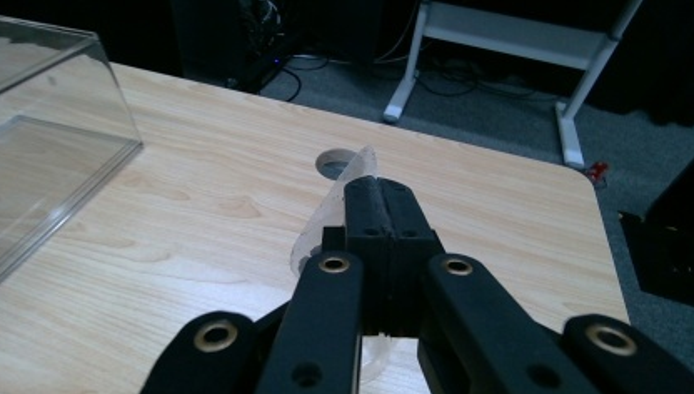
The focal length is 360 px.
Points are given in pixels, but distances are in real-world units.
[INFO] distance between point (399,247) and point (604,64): 184 cm
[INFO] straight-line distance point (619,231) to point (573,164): 31 cm
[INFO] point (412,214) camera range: 9 cm
